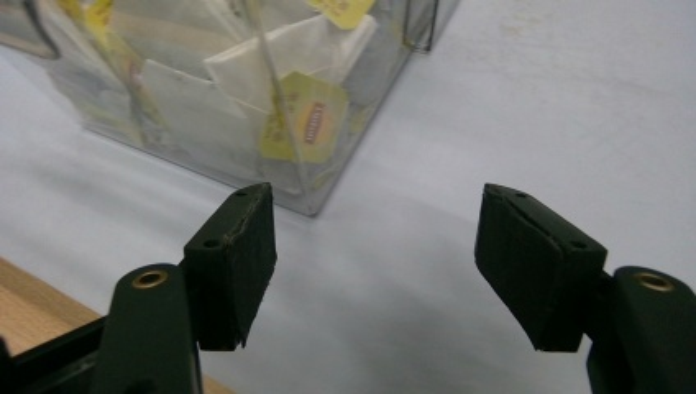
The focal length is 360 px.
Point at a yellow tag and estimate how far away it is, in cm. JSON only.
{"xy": [315, 99], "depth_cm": 12.4}
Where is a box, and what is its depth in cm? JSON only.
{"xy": [233, 86], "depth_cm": 11.1}
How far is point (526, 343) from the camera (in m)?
0.124
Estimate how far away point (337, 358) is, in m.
0.125
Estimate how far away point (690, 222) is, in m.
0.141
